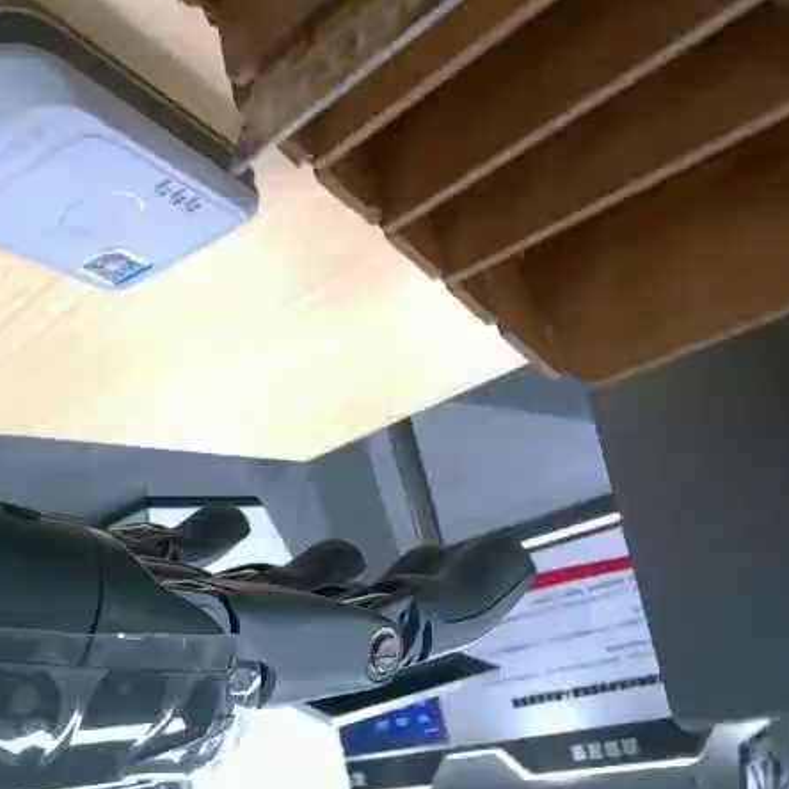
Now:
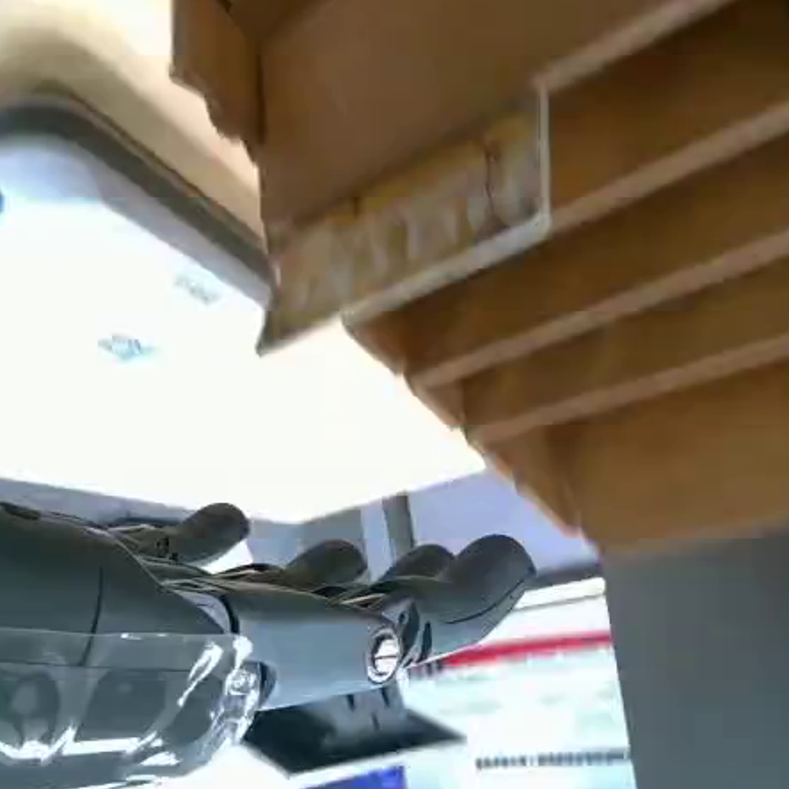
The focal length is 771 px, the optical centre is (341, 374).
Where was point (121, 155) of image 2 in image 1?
[90, 61]
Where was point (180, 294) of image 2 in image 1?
[161, 203]
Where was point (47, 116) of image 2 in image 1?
[13, 26]
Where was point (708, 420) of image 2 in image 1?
[673, 247]
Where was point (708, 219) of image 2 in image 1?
[641, 20]
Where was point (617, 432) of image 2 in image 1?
[591, 274]
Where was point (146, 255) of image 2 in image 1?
[125, 161]
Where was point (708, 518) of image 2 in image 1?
[681, 335]
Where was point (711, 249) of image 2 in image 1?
[646, 46]
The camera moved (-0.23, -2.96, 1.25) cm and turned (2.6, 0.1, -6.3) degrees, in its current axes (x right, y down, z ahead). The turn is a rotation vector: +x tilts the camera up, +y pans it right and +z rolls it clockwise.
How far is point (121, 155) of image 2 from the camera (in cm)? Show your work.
In image 1: (90, 61)
Lens distortion: small
Corrected for the turn = (90, 61) rotated by (-2.6, -0.1, 6.3) degrees = (126, 76)
Parallax in y = 76 - 155 = -79 px
Pixels from centre = 76 - 374 = -298 px
Depth = (focal length · move down - pixels from centre · move ahead) / parallax = (771 · (-2.96) - (-298) · 1.25) / (-79) = (-2282.16 - (-372.5)) / (-79) = -1909.66 / (-79) = 24.2 cm
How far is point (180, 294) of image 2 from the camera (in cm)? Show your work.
In image 1: (161, 203)
Lens distortion: small
Corrected for the turn = (161, 203) rotated by (-2.6, -0.1, 6.3) degrees = (179, 221)
Parallax in y = 221 - 294 = -73 px
Pixels from centre = 221 - 374 = -153 px
Depth = (focal length · move down - pixels from centre · move ahead) / parallax = (771 · (-2.96) - (-153) · 1.25) / (-73) = (-2282.16 - (-191.25)) / (-73) = -2090.91 / (-73) = 28.6 cm
